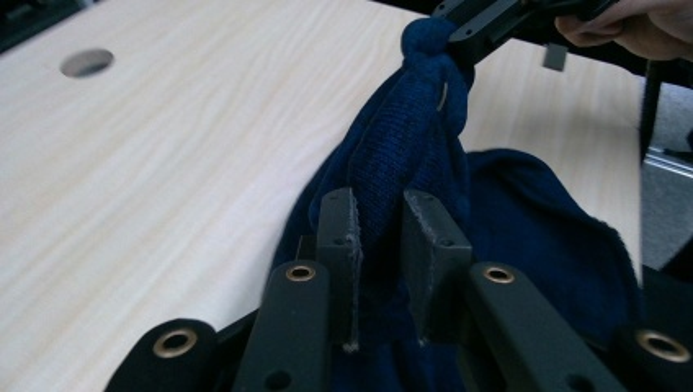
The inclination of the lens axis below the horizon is 55 deg.
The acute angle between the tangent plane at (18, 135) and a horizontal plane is 0 deg.
